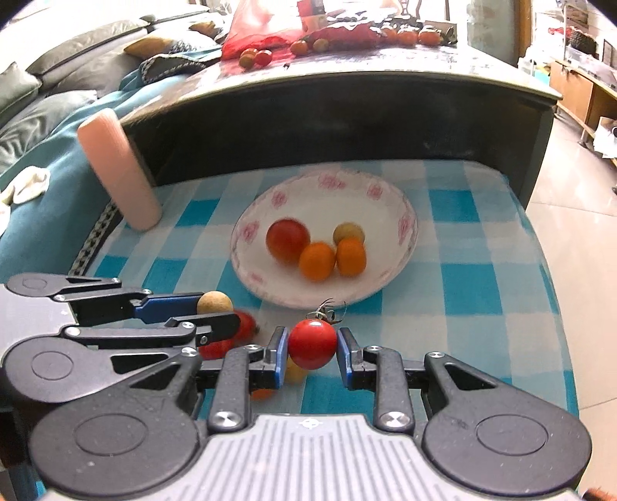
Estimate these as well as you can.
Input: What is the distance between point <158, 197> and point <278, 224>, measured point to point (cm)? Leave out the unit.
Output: 29.8
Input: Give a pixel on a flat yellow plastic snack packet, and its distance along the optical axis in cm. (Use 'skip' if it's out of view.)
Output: skip
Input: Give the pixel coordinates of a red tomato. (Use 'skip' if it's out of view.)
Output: <312, 344>
